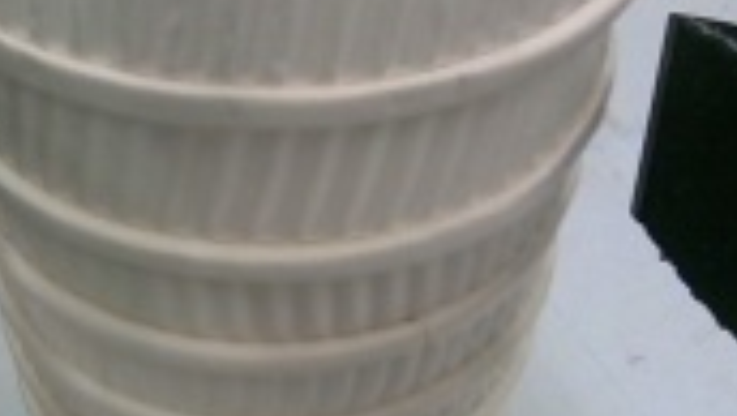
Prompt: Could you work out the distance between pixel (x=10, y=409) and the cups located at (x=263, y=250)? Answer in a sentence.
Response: Between pixel (x=10, y=409) and the cups located at (x=263, y=250), the distance is 24.7 cm.

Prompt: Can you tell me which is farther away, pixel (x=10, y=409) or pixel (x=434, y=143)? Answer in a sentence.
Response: Given pixel (x=10, y=409) and pixel (x=434, y=143), the farther one from the lens is pixel (x=10, y=409).

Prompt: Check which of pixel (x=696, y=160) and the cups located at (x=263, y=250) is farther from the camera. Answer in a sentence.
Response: Looking at pixel (x=696, y=160) and the cups located at (x=263, y=250), the one further back is pixel (x=696, y=160).

